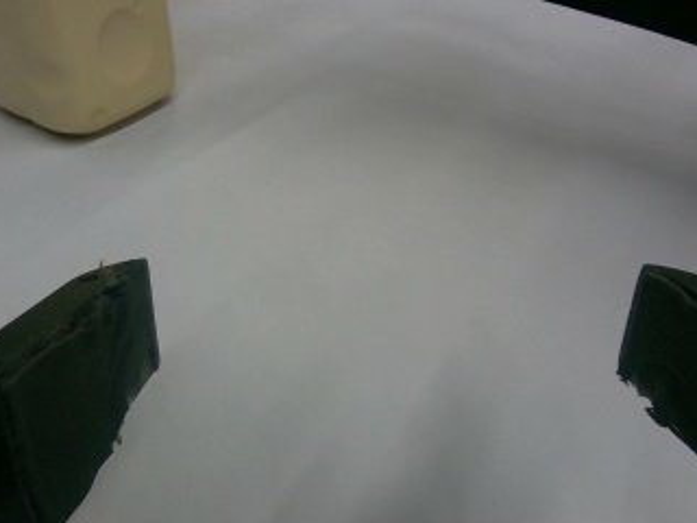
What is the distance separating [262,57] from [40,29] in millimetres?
162

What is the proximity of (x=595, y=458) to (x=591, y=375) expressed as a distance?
0.109 feet

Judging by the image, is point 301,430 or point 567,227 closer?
point 301,430

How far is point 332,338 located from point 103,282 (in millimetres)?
108

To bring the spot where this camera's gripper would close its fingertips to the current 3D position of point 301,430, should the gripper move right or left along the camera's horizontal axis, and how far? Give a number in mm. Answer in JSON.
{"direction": "left", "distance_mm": 24}

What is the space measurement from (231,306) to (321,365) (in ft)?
0.14

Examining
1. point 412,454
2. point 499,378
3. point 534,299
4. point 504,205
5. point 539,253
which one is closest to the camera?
point 412,454

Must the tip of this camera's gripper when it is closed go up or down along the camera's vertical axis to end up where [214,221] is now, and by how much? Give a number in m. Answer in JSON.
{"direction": "up", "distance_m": 0.026}

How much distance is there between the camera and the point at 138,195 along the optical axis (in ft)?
0.72

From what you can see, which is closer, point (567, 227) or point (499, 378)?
point (499, 378)

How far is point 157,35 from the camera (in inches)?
9.65

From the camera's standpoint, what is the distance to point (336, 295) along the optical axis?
192 mm

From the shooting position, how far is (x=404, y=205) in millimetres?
237

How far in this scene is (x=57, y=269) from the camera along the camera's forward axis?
0.601ft

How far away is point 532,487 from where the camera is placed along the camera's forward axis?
14.7 centimetres

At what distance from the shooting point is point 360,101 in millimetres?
309

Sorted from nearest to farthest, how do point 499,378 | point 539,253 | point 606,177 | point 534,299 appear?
point 499,378, point 534,299, point 539,253, point 606,177

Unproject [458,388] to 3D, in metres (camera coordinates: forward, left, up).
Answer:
(0.168, -0.039, -0.045)

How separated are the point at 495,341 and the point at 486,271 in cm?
3.8

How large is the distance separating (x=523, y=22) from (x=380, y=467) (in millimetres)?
457

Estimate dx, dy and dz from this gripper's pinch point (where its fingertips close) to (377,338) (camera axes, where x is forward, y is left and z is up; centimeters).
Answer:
(6.5, -0.2, -2.2)

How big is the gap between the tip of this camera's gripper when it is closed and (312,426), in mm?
63

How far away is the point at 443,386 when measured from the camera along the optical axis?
0.551 ft

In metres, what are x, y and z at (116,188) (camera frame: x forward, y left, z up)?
(0.220, 0.109, 0.034)

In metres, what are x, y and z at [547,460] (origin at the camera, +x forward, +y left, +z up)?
(0.154, -0.065, -0.065)

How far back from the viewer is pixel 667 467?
0.515 ft

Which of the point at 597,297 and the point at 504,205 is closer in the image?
the point at 597,297
